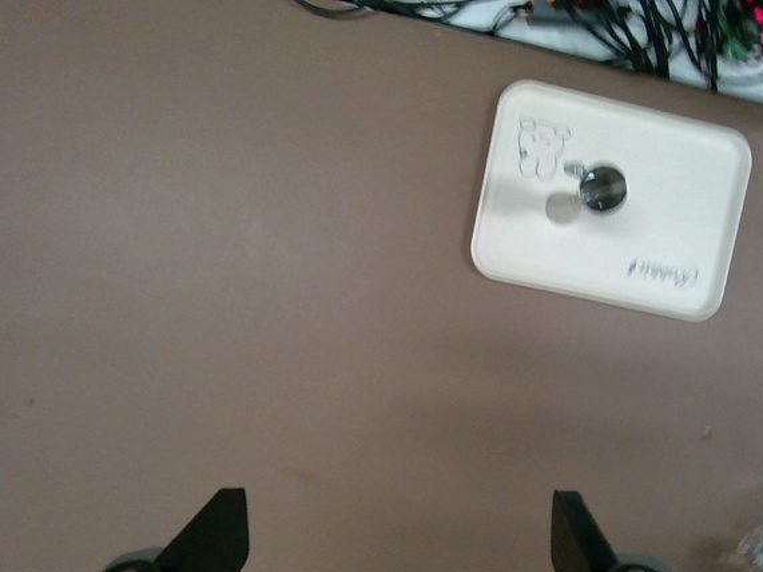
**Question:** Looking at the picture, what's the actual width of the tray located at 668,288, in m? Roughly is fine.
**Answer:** Approximately 0.31 metres

